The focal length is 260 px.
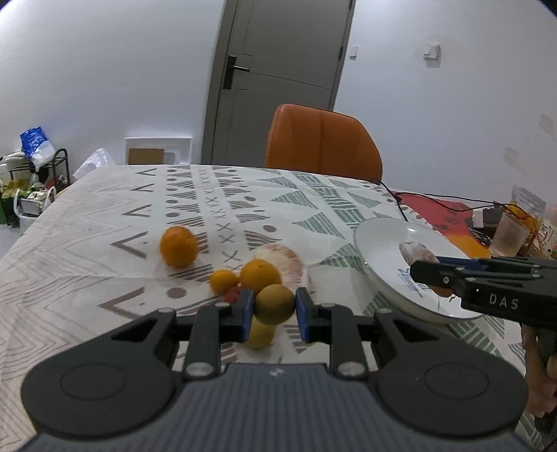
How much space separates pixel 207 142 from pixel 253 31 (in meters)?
0.820

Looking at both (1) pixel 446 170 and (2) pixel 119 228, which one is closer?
(2) pixel 119 228

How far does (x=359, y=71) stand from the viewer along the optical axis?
1.388 m

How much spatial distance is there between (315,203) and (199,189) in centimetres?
20.0

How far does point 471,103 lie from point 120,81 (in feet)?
6.158

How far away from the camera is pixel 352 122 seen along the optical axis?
894mm

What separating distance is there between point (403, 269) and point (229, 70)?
1592 mm

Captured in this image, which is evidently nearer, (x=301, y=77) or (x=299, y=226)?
(x=299, y=226)

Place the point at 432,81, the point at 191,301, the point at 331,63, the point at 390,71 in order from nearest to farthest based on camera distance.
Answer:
the point at 191,301, the point at 432,81, the point at 390,71, the point at 331,63

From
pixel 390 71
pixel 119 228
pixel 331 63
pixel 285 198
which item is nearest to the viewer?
pixel 119 228

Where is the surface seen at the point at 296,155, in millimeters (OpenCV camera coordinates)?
(66, -244, 801)

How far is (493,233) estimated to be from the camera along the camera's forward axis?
554 mm

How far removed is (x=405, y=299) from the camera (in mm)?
216

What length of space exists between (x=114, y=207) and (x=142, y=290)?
182mm

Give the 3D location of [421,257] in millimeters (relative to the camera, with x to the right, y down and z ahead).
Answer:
(121, 21, 190)

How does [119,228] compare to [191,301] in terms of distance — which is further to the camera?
[119,228]

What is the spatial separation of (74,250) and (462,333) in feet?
1.481

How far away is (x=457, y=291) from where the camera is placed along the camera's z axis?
5.40 inches

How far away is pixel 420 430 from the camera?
0.034 m

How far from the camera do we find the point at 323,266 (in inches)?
11.59

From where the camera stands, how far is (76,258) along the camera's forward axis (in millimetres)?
217

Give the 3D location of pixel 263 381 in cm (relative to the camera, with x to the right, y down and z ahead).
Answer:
(-0.3, 3.6, 5.5)

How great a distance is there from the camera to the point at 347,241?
35.6 cm
